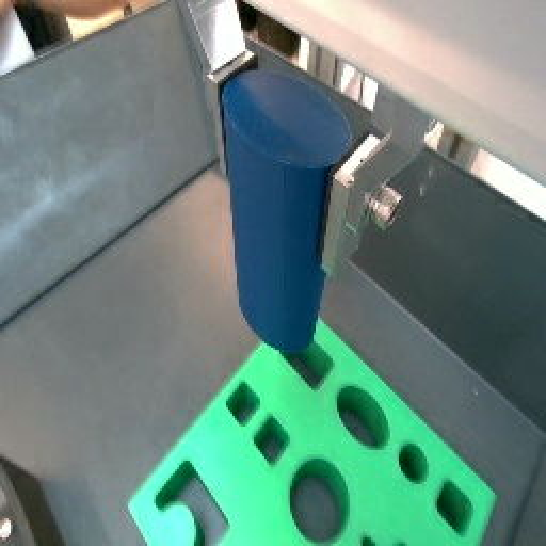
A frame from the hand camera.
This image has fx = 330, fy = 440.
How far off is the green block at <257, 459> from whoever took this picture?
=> 30.7 centimetres
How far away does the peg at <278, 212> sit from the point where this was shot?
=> 12.4 centimetres
